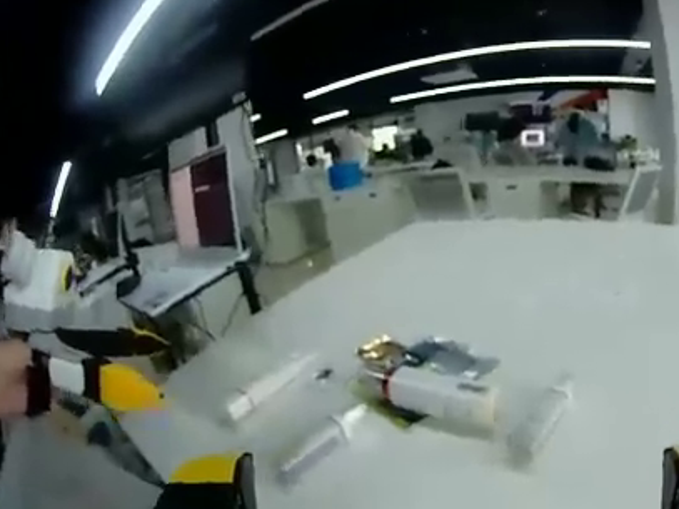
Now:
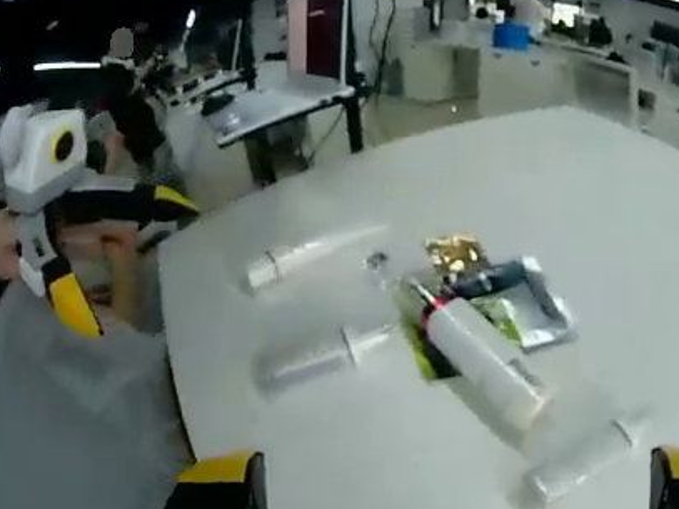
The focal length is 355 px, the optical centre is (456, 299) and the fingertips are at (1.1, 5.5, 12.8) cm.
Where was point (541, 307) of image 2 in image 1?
[461, 358]
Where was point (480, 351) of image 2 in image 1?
[434, 392]
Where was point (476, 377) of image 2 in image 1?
[440, 410]
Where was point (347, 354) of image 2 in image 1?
[339, 431]
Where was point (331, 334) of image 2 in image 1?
[320, 425]
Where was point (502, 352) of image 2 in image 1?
[450, 384]
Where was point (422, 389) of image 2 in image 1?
[404, 437]
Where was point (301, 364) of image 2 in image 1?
[304, 454]
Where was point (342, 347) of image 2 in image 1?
[334, 427]
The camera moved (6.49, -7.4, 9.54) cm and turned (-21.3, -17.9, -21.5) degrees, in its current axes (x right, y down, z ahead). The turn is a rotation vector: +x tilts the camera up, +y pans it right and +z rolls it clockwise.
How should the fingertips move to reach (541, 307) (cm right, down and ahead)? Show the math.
In image 1: (461, 358)
Lens distortion: small
Without the rotation = (461, 358) rotated by (21.3, 17.9, 21.5) degrees = (577, 246)
Disparity in y = 246 - 307 = -61 px
Pixels from centre = 246 - 299 = -53 px
Depth = (focal length · move down - pixels from centre · move ahead) / disparity = (355 · (-7.4) - (-53) · 9.54) / (-61) = (-2627 - (-505.62)) / (-61) = -2121.38 / (-61) = 34.8 cm
Right of the camera ≈ 8.5 cm
Down from the camera ≈ 0.8 cm
From the fingertips = (right, down, depth) - fingertips = (8.5, 0.8, 34.8) - (1.1, 5.5, 12.8) = (7.4, -4.7, 22.0) cm
Between the fingers? no
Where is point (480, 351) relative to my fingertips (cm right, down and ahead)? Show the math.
In image 1: (434, 392)
Lens distortion: small
Without the rotation = (434, 392) rotated by (21.3, 17.9, 21.5) degrees = (537, 267)
Disparity in y = 267 - 351 = -84 px
Pixels from centre = 267 - 299 = -32 px
Depth = (focal length · move down - pixels from centre · move ahead) / disparity = (355 · (-7.4) - (-32) · 9.54) / (-84) = (-2627 - (-305.28)) / (-84) = -2321.72 / (-84) = 27.6 cm
Right of the camera = (x - centre x) · depth / focal length = (480 - 456) · 27.6 / 355 = 1.9 cm
Down from the camera = (y - centre y) · depth / focal length = (351 - 299) · 27.6 / 355 = 4.0 cm
From the fingertips = (right, down, depth) - fingertips = (1.9, 4.0, 27.6) - (1.1, 5.5, 12.8) = (0.8, -1.5, 14.8) cm
Between the fingers? no
